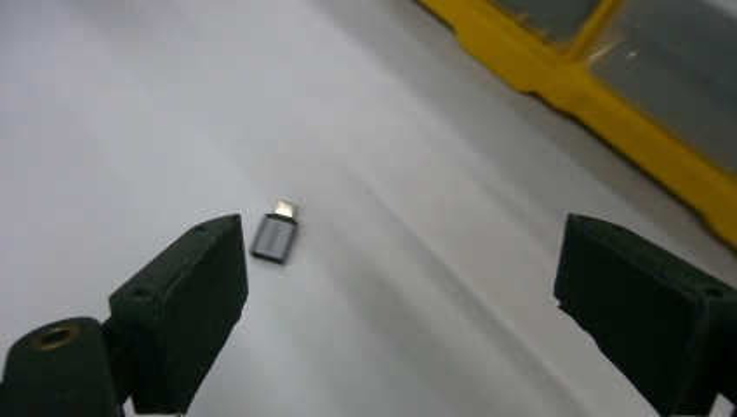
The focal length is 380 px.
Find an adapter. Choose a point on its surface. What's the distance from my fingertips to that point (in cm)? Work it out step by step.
Where the fingertips would meet: pixel (397, 230), depth ~ 11.2 cm
Adapter: pixel (273, 235), depth ~ 15.4 cm
Forward = object depth - fingertip depth = 15.4 - 11.2 = 4.2 cm
Right of the fingertips ~ -4.7 cm
Down from the fingertips ~ 0.5 cm
Total distance = sqrt(forward**2 + right**2 + down**2) = sqrt(4.2**2 + (-4.7)**2 + 0.5**2) = 6.3 cm
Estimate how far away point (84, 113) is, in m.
0.175
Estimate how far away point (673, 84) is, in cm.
17.2
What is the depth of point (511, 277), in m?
0.162
